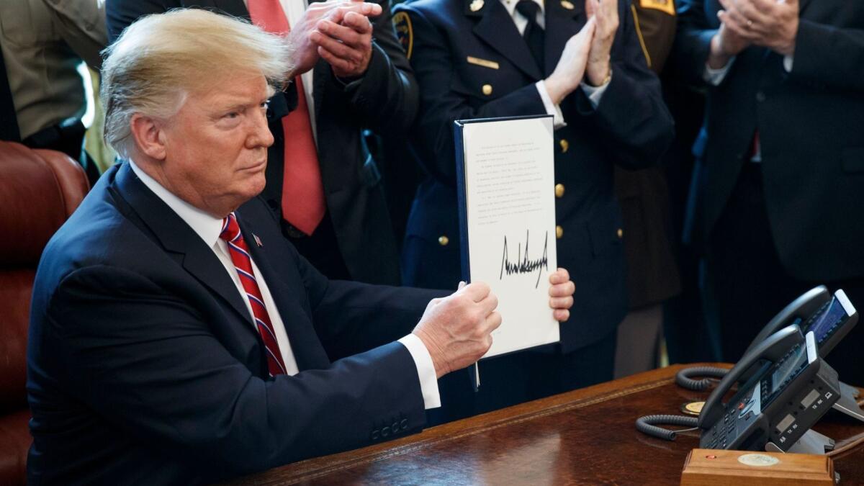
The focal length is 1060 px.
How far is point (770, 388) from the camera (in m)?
1.704
